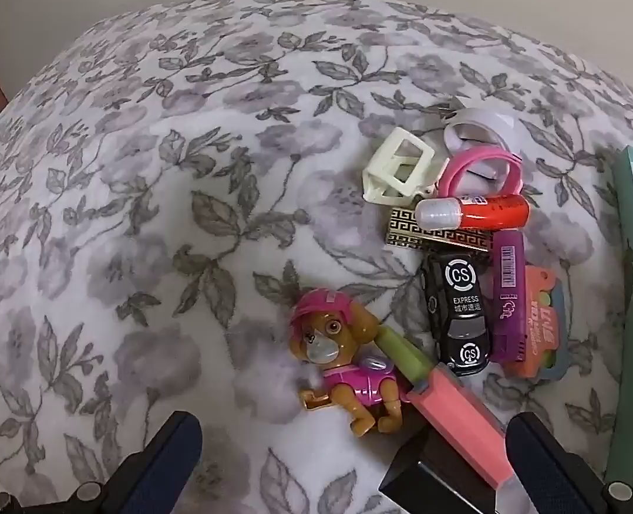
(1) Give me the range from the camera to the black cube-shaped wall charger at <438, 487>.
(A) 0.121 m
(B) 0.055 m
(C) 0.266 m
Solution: A
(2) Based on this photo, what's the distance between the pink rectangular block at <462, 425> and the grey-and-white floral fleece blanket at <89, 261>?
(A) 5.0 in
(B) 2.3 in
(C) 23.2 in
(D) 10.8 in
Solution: D
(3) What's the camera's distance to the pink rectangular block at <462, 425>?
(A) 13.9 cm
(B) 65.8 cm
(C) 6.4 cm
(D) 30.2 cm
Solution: A
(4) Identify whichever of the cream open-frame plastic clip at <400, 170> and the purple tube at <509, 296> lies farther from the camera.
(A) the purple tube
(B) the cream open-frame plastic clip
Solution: B
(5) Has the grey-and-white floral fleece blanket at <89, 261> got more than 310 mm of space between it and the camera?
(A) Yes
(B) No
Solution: B
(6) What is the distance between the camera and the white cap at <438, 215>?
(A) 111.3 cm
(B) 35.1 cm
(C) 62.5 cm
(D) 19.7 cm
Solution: D
